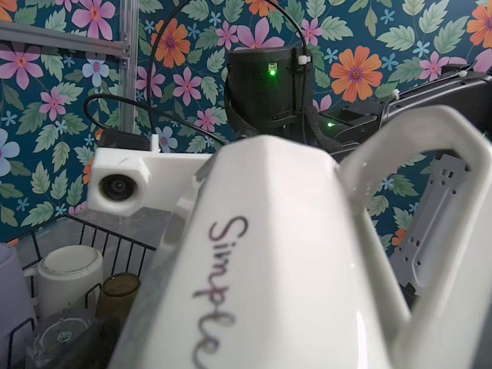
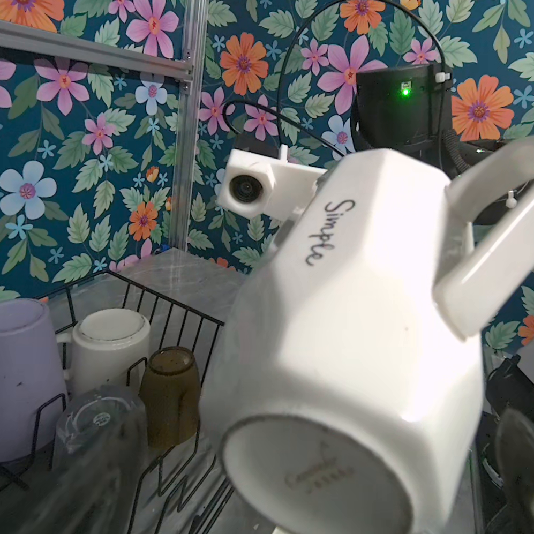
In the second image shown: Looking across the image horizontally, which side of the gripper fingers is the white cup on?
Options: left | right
left

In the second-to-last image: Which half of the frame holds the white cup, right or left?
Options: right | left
left

